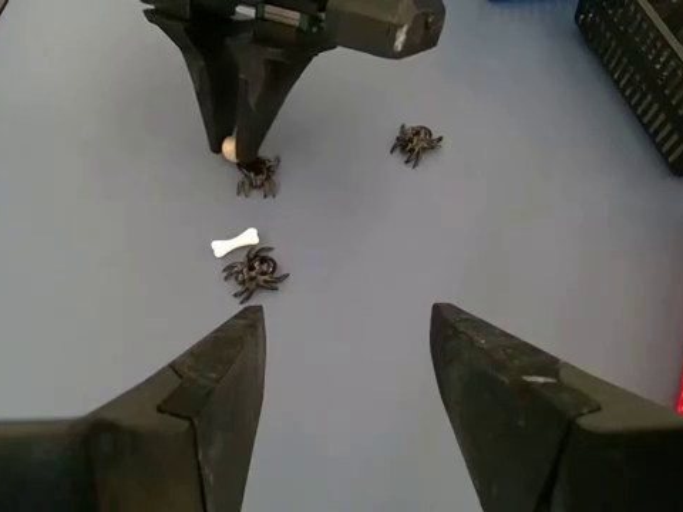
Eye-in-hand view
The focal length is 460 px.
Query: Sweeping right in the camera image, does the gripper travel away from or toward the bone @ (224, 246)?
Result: Away from
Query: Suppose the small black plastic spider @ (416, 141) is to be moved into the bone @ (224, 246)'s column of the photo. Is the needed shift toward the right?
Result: No
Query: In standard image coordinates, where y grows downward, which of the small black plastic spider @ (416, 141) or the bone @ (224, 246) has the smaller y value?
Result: The small black plastic spider
